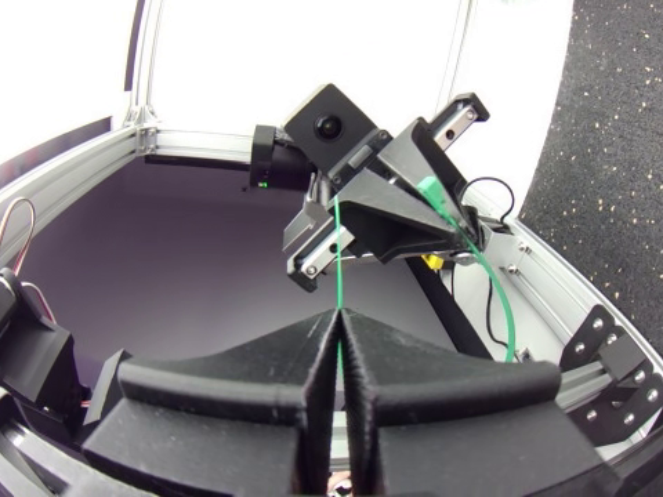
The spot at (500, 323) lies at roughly 49.2 cm from the camera.
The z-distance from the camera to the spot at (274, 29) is 59.0 cm.
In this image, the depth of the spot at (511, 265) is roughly 43.1 cm.
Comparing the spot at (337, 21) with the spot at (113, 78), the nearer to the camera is the spot at (113, 78).
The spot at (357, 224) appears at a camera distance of 16.9 cm.
